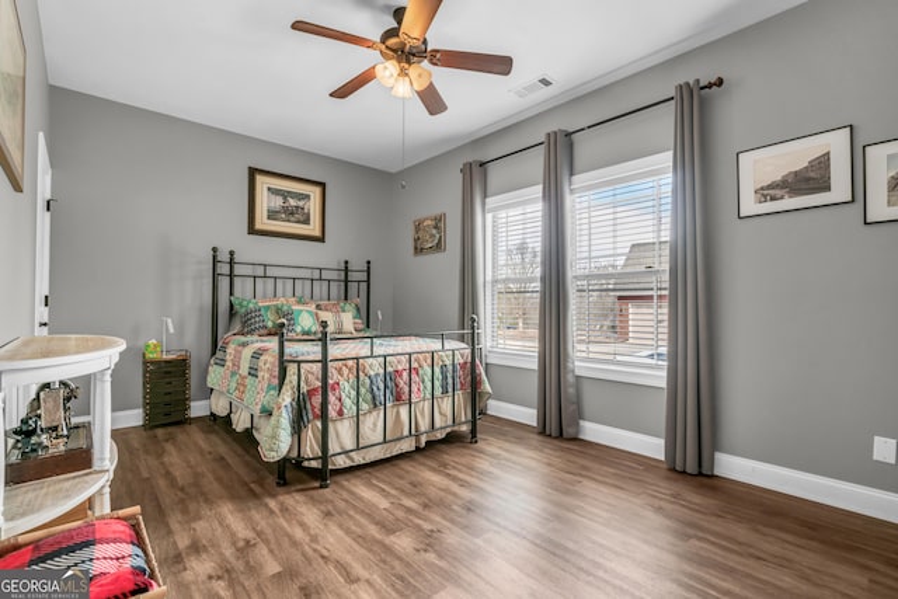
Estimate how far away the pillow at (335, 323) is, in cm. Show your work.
Endpoints: (316, 321), (354, 323)
Real span ≈ 35.8 cm
Span in pixels = √((354 - 316)² + (323 - 321)²) = 38 px
Focal length ≈ 440 px
Depth = focal length · real span / span in pixels = 440 · 35.8 / 38 = 414.5 cm
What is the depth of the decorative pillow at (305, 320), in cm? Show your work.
Endpoints: (305, 305), (305, 334)
Real span ≈ 25.8 cm
Span in pixels = 334 - 305 = 29 px
Depth = focal length · real span / span in pixels = 440 · 25.8 / 29 = 391.4 cm
